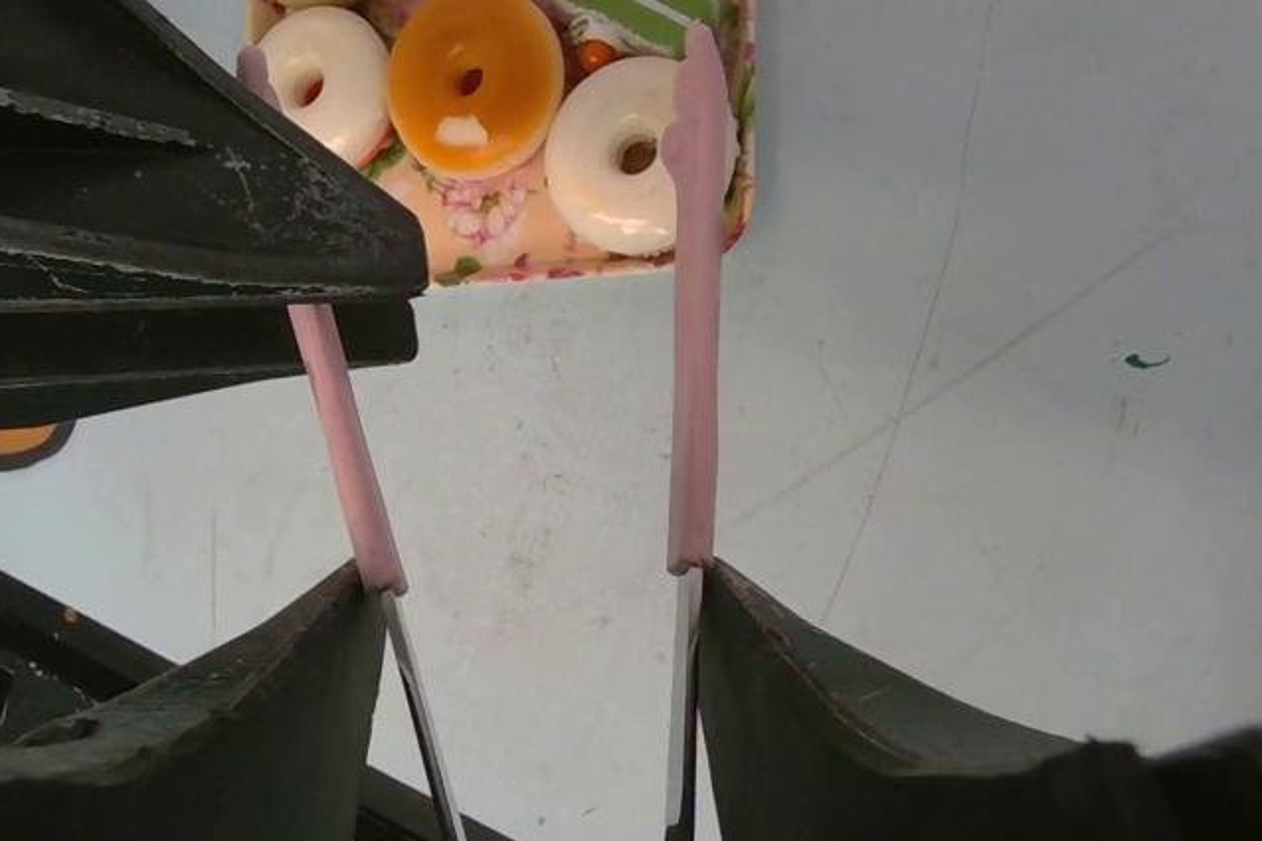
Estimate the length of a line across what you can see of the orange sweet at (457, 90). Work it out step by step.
Real size ≈ 6.8 cm
Endpoints: (388, 90), (562, 90)
Size in pixels = 562 − 388 = 174 px
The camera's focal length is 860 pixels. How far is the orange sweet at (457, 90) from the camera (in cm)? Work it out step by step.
Depth = focal length × real size / size in pixels = 860 × 6.8 / 174 = 33.6 cm
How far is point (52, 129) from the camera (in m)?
0.117
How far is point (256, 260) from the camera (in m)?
0.123
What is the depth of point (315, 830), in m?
0.103
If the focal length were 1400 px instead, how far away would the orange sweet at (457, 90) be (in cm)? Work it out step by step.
Depth = focal length × real size / size in pixels = 1400 × 6.8 / 174 = 54.7 cm
